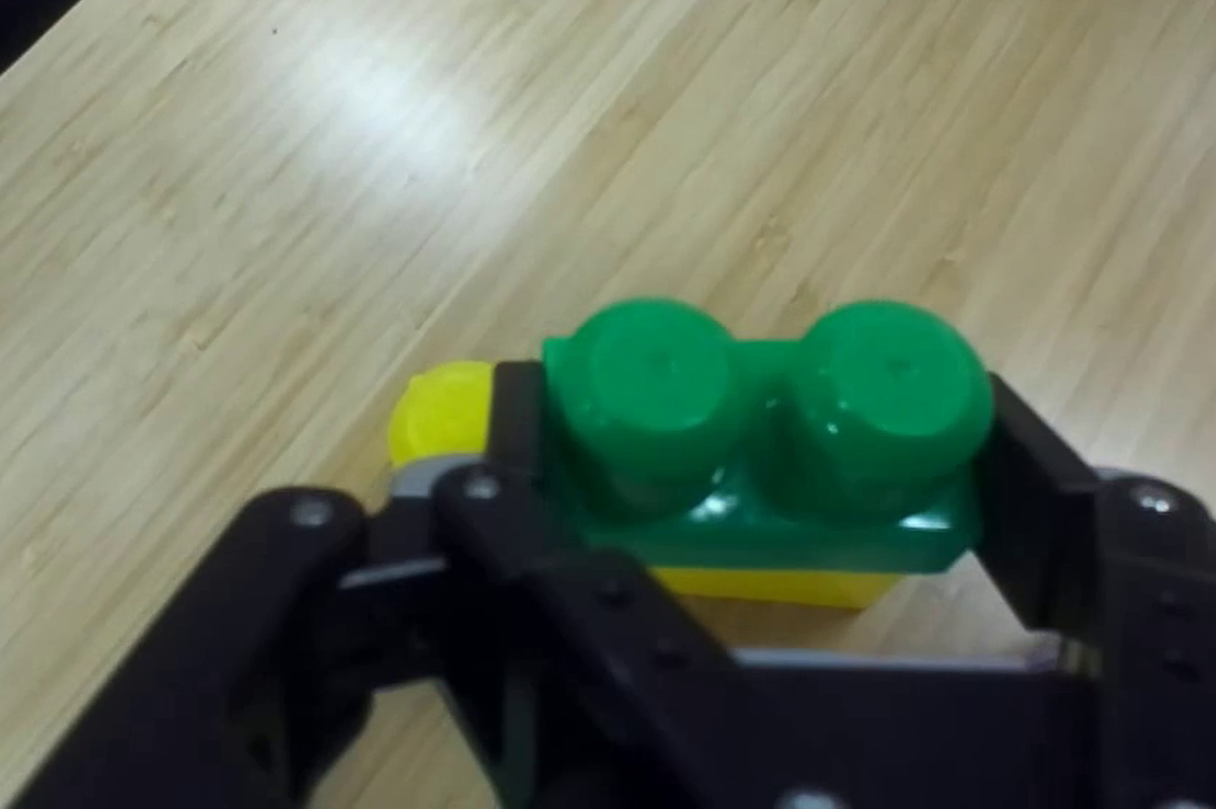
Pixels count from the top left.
Length of the green block? Don't use digits.
Two inches.
Can you tell how far the green block is from the camera? Don't use digits.
Six inches.
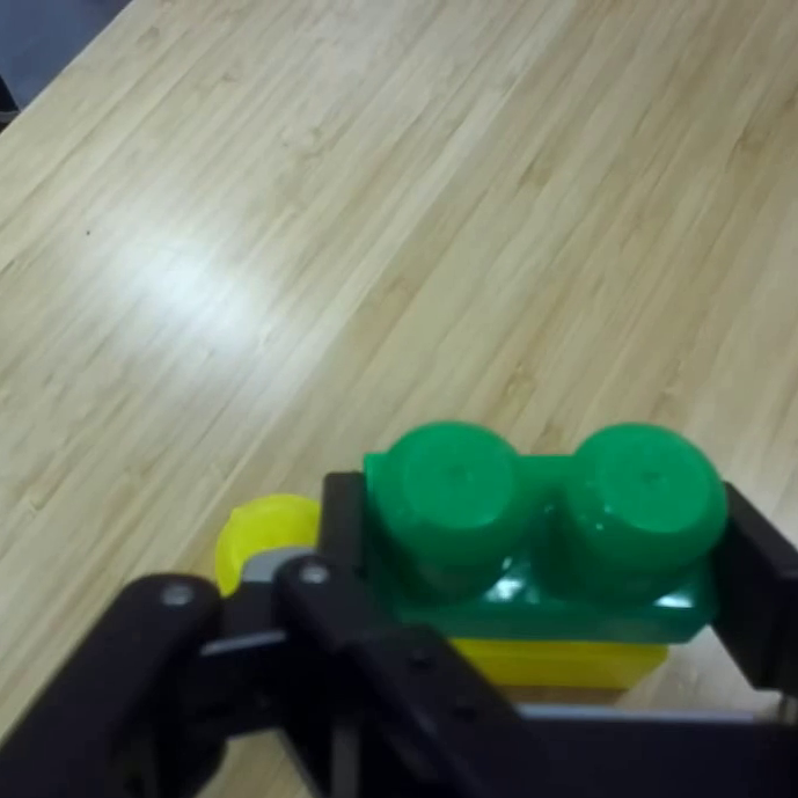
Can you tell how far the green block is from the camera? Don't use digits.
Six inches.
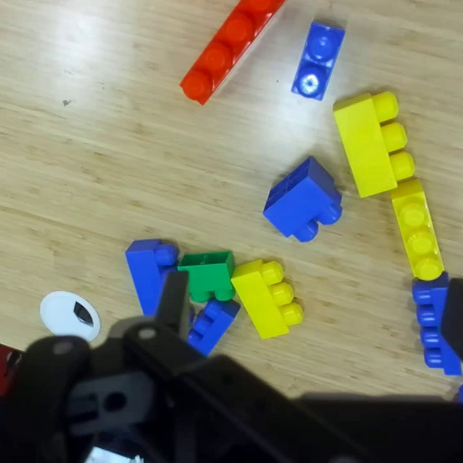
Can you tell how far the yellow block near [371, 140] is from the camera? Don't use digits.
Eighteen inches.
